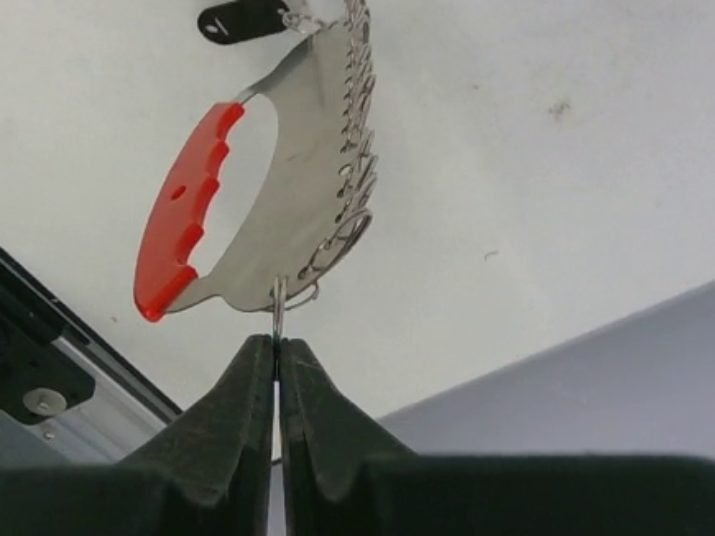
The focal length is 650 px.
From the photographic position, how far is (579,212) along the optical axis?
0.412 m

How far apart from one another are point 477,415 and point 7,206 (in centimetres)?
37.8

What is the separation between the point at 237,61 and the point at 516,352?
0.973 ft

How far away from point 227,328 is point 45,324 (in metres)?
0.121

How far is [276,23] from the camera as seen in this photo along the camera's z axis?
1.002ft

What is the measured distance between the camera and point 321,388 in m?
0.106

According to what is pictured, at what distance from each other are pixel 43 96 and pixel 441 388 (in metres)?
0.345

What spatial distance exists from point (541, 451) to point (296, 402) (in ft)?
1.420

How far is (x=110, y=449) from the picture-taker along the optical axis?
495mm

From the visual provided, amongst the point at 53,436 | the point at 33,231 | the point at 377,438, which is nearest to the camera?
the point at 377,438

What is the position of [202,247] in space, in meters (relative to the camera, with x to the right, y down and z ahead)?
(-0.094, -0.012, 0.387)

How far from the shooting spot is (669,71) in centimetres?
35.9

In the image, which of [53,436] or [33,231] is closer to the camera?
[33,231]

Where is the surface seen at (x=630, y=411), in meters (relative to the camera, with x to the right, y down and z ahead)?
(0.193, 0.103, 0.483)

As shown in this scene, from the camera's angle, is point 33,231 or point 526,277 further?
point 526,277

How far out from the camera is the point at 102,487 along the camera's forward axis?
0.102ft

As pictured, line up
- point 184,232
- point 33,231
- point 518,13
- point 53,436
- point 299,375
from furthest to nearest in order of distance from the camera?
point 53,436 → point 33,231 → point 518,13 → point 184,232 → point 299,375

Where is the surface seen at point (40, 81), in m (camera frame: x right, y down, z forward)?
(-0.159, -0.094, 0.309)

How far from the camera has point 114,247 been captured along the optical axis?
0.379 metres

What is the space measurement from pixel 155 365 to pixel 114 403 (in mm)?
50

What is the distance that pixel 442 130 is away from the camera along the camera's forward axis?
1.185 ft

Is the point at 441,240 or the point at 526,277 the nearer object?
the point at 441,240

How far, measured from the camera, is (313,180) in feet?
0.641
